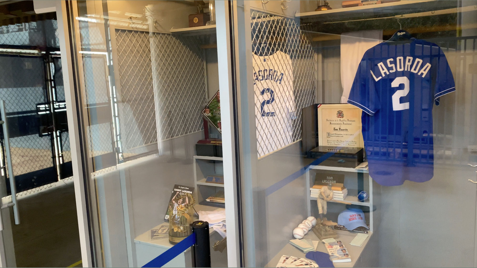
Input: What is the distance between the camera and the blue baseball cap located at x=352, y=219?
Output: Approx. 262 cm
Input: What is the distance between the camera and the black display box located at x=338, y=156?
Output: Approx. 261 cm
Input: What is the distance between the camera and the spot at x=5, y=40?
Output: Approx. 370 cm
Input: What is the distance between the camera and the spot at x=16, y=151?
Output: Approx. 377 cm
Input: What is the distance between the camera and the spot at x=282, y=125?
Output: Approx. 274 cm
Input: What is the distance between the camera and the spot at x=51, y=83?
Output: Approx. 384 cm
Input: what's the real distance the blue baseball cap located at x=352, y=219 to the black display box located at x=338, y=156
Output: Approx. 34 cm
